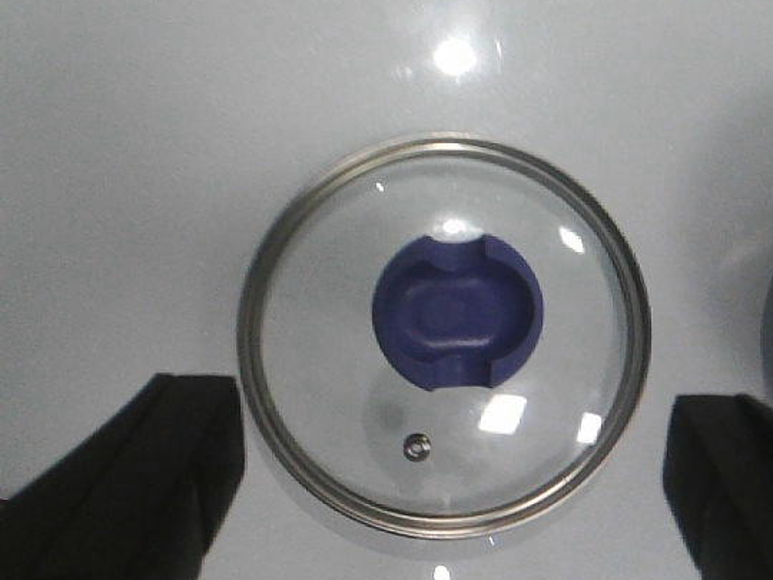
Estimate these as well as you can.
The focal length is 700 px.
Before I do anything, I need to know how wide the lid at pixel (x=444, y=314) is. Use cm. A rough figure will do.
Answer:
17 centimeters
